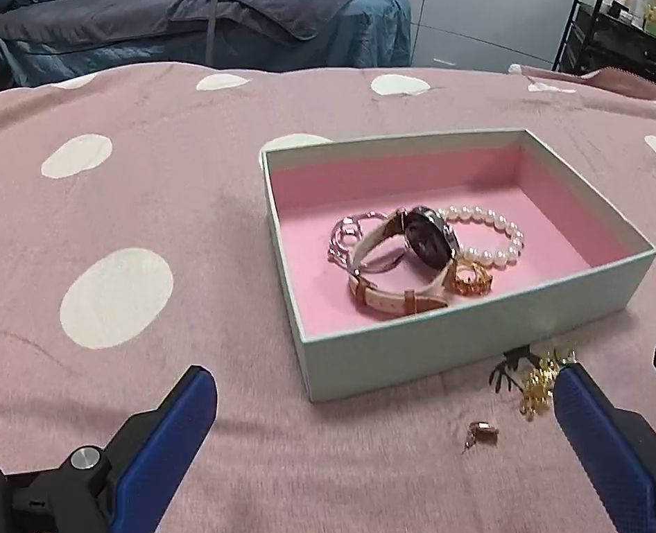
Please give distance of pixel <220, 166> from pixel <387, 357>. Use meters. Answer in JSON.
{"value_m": 0.213}

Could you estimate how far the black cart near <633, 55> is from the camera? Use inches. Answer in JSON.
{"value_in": 26.1}

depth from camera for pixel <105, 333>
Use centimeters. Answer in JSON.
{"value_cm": 19.5}

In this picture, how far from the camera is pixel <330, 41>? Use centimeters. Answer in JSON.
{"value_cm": 82.1}

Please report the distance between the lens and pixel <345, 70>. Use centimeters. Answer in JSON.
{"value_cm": 48.4}

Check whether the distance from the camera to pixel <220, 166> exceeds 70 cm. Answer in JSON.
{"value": false}

